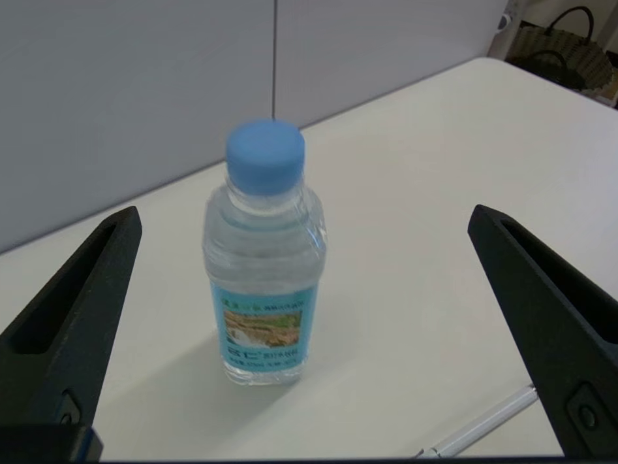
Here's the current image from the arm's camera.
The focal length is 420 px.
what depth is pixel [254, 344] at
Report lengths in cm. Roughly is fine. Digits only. 24
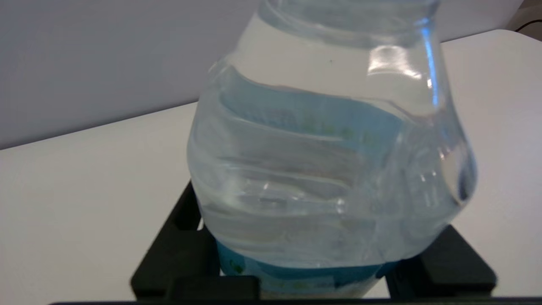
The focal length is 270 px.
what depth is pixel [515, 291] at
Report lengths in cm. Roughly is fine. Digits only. 17
